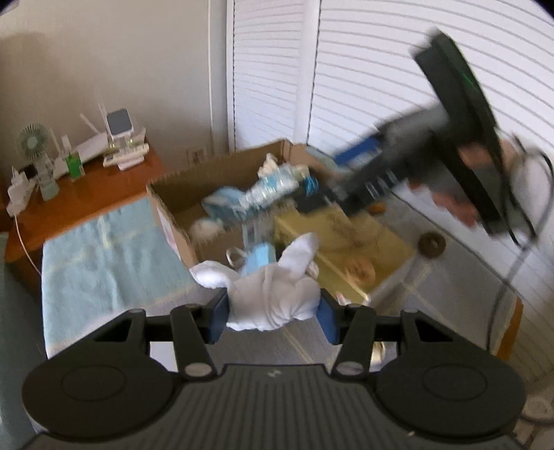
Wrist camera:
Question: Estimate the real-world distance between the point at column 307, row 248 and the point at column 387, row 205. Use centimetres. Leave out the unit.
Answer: 30.0

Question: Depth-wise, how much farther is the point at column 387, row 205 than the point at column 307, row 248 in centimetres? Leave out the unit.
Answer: 24.5

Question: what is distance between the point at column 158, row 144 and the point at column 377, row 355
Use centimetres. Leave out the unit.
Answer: 95.0

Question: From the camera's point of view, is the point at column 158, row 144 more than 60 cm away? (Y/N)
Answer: Y

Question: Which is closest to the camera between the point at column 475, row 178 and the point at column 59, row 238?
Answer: point at column 475, row 178

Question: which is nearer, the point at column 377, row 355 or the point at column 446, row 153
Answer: point at column 446, row 153

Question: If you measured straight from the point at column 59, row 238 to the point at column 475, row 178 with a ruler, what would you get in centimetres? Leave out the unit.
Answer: 53.1

